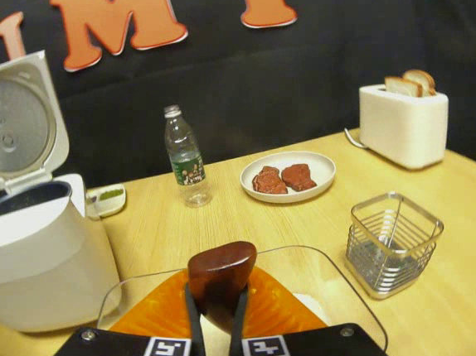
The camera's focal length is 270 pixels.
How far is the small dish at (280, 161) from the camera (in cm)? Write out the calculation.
Physical size: about 20.6 cm
Opposite edges: (239, 180), (335, 174)
Apparent size = sqrt((335 - 239)^2 + (180 - 174)^2) = 96 px
Distance = focal length * physical size / apparent size = 270 * 20.6 / 96 = 57.9 cm
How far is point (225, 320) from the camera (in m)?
0.097
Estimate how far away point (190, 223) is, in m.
0.484
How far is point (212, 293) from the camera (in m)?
0.094
